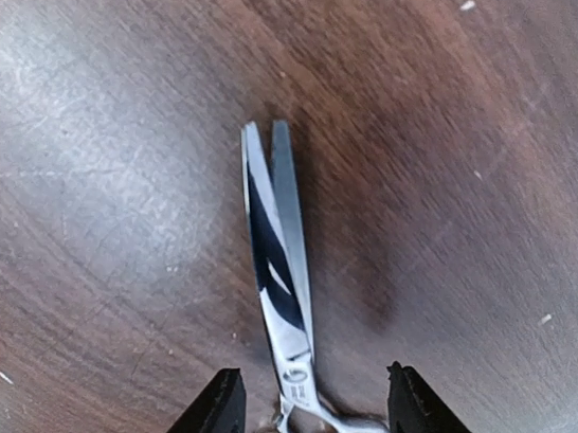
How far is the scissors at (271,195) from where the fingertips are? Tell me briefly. The gap between the jaw tips and the scissors at (271,195) is about 5.9 cm.
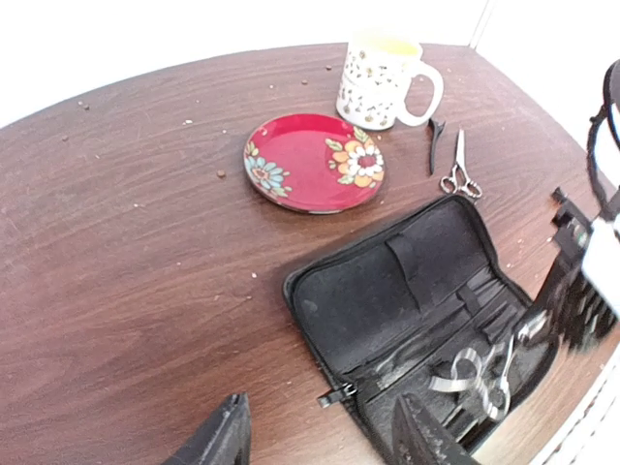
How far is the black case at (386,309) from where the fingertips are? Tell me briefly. The gap between the jaw tips and the black case at (386,309) is about 18.2 cm.
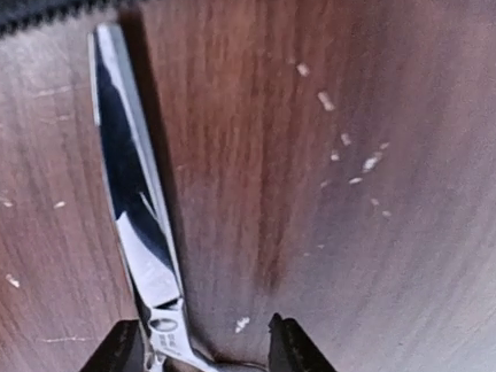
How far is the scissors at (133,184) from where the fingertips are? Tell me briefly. The gap between the jaw tips and the scissors at (133,184) is about 5.1 cm.
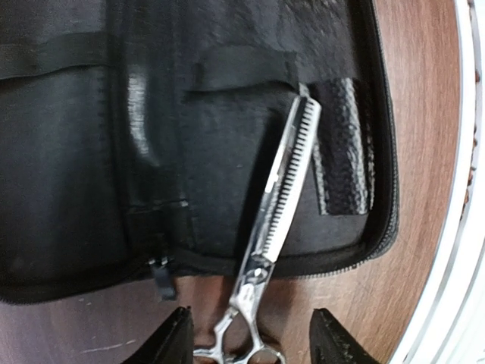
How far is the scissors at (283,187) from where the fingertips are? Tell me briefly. The gap between the jaw tips and the scissors at (283,187) is about 5.5 cm.
